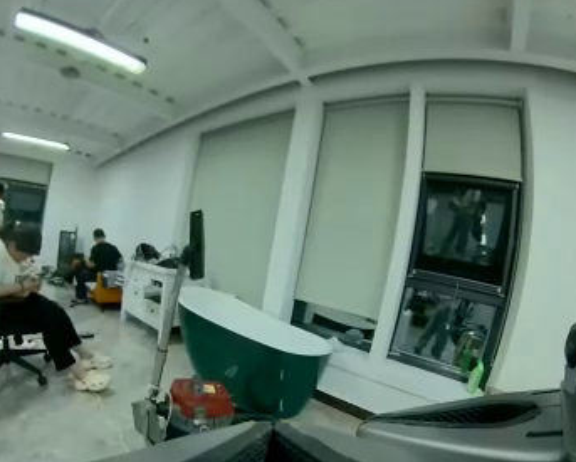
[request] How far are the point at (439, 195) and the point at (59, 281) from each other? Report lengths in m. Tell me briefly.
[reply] Best guess: 4.72m.
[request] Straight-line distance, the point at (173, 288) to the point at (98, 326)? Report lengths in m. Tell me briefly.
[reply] Roughly 2.32m.
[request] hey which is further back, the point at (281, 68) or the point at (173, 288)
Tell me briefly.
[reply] The point at (281, 68) sits farther back.
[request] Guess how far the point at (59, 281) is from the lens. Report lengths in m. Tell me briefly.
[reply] It's about 2.90m away.
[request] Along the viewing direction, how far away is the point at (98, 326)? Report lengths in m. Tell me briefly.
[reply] The point at (98, 326) sits about 2.21m away.
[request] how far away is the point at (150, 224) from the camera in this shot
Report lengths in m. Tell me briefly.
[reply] Looks like 3.42m.
